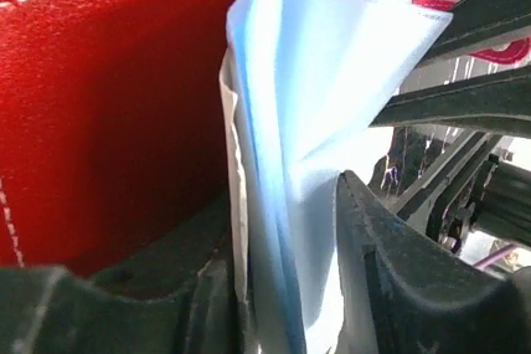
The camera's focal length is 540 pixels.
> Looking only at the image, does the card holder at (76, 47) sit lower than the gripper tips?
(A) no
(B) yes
(A)
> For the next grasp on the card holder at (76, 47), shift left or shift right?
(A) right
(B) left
(B)
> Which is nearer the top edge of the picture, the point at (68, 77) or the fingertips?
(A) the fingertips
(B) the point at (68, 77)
(B)
